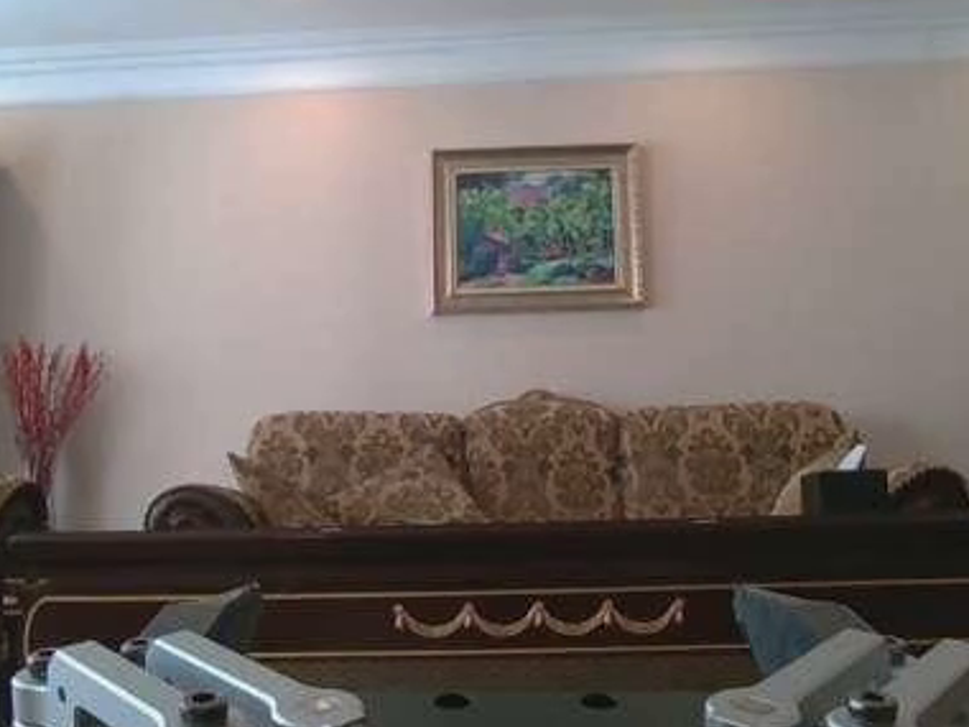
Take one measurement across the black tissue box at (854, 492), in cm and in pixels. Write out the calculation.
Actual size ≈ 14.6 cm
Endpoints: (801, 492), (888, 492)
Apparent size = 888 - 801 = 87 px
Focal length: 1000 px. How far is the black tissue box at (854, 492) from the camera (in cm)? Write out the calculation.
Distance = focal length * actual size / apparent size = 1000 * 14.6 / 87 = 167.8 cm
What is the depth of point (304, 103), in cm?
399.4
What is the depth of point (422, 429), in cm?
344.4
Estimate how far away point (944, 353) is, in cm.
366.5
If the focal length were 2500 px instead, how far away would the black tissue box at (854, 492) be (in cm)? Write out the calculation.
Distance = focal length * actual size / apparent size = 2500 * 14.6 / 87 = 419.5 cm
